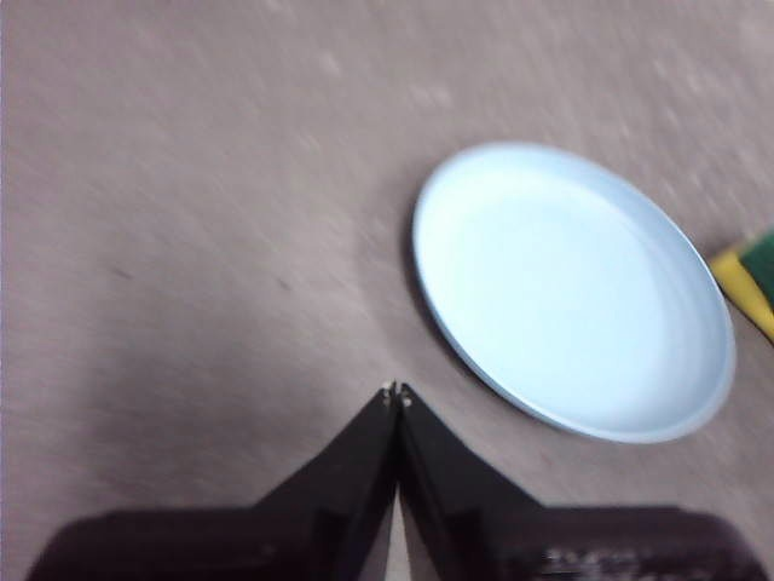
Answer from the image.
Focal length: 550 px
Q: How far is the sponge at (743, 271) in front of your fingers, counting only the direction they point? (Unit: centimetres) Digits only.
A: 25.7
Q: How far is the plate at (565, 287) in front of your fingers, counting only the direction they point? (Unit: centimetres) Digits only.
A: 20.8
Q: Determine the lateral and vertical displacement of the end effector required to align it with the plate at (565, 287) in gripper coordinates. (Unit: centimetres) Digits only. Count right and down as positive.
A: [10.1, 4.3]
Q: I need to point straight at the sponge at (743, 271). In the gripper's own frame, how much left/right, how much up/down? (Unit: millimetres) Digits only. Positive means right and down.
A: [238, 50]
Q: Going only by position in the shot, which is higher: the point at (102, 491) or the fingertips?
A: the fingertips
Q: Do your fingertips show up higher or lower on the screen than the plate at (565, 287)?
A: lower
